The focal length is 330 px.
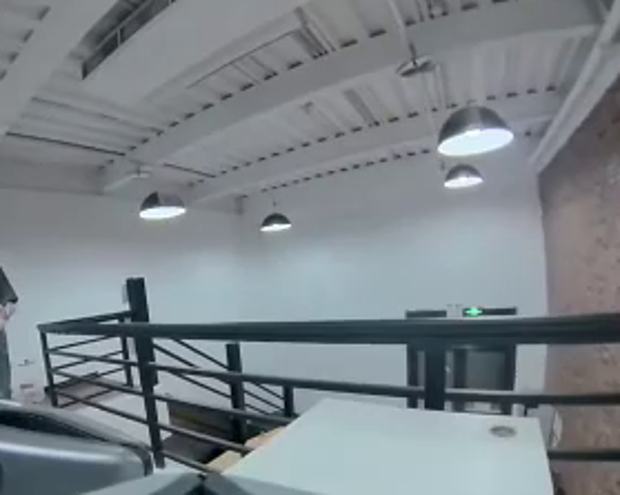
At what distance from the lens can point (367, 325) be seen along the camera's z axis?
1113 mm

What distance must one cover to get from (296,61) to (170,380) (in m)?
3.702

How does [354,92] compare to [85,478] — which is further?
[354,92]

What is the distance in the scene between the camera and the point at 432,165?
5.646 metres

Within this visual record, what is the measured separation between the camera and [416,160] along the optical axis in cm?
572.3

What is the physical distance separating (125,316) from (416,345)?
9.771ft

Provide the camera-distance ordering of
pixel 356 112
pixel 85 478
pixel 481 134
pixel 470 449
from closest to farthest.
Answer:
1. pixel 85 478
2. pixel 470 449
3. pixel 481 134
4. pixel 356 112

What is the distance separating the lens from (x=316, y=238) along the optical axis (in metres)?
6.220

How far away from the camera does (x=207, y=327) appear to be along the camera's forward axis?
54.25 inches

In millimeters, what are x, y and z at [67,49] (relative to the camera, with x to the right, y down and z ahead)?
(-1367, -1306, 1609)

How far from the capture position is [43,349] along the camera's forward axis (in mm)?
2097

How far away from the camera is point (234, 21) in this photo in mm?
1862

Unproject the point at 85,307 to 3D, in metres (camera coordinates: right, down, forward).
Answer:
(-2.813, 0.702, 3.557)

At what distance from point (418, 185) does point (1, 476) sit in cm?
604.7

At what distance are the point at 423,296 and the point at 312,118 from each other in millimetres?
3281

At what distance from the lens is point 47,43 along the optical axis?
1587 millimetres

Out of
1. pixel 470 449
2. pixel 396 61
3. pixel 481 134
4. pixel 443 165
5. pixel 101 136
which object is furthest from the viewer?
pixel 443 165

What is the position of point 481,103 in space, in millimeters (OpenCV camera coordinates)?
(2170, -1800, 4171)

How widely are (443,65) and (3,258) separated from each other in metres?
5.105

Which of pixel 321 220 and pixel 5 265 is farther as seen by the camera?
pixel 321 220

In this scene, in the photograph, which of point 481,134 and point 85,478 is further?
point 481,134

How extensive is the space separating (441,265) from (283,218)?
104.12 inches

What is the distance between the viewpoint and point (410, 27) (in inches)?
103.48
